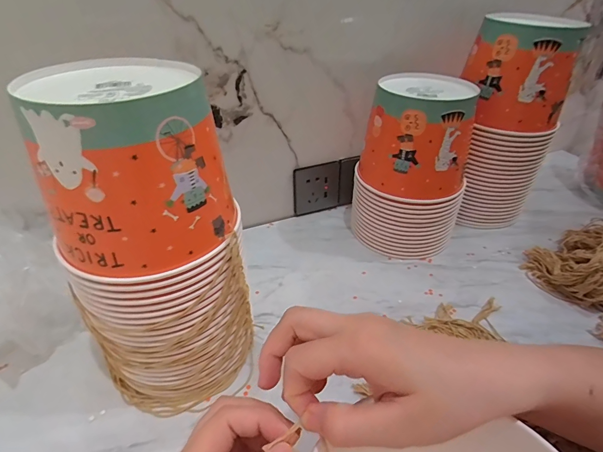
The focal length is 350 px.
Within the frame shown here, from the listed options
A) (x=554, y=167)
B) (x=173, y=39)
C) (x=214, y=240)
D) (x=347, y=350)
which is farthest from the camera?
(x=554, y=167)

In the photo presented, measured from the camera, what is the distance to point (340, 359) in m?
0.204

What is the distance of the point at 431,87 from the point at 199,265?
1.326 ft

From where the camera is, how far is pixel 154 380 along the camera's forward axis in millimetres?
356

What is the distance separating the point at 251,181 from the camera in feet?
1.854

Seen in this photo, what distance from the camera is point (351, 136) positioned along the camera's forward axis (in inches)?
23.77

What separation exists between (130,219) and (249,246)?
317 millimetres

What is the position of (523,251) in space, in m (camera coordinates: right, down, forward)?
(0.342, 0.040, 0.550)

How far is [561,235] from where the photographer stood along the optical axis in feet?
1.905

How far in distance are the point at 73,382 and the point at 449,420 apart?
1.275 ft

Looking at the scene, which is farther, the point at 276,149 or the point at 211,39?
the point at 276,149

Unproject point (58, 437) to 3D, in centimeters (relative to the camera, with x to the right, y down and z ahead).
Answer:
(-23.6, 20.6, 34.3)

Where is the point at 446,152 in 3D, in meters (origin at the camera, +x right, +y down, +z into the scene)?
(0.188, -0.096, 0.461)

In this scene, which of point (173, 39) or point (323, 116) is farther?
point (323, 116)

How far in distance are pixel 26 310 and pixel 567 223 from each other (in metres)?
0.803

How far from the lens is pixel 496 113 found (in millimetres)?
505

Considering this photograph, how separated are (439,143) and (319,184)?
8.91 inches

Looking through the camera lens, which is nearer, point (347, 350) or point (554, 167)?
point (347, 350)

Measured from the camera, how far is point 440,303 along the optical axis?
18.62 inches

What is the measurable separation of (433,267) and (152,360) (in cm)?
39.9

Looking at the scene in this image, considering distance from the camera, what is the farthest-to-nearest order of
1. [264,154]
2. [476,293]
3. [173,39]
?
[264,154]
[476,293]
[173,39]

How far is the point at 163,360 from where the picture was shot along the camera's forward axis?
33.7 centimetres

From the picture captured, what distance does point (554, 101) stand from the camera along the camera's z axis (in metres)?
0.488
